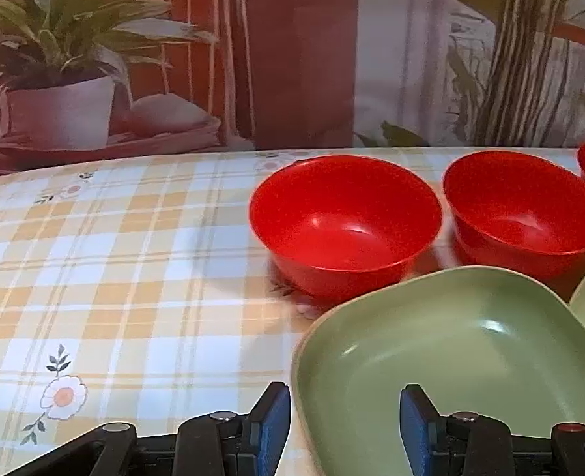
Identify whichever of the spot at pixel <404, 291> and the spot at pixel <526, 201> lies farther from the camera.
The spot at pixel <526, 201>
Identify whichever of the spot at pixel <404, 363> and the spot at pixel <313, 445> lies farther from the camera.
The spot at pixel <404, 363>
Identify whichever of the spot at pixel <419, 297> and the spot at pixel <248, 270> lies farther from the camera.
The spot at pixel <248, 270>
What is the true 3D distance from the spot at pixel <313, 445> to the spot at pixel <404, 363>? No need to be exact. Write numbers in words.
Seventy-five millimetres
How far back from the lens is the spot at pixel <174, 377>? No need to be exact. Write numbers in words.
Two hundred forty-two millimetres
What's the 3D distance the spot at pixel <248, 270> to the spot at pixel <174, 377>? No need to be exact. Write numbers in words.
Eighty-six millimetres
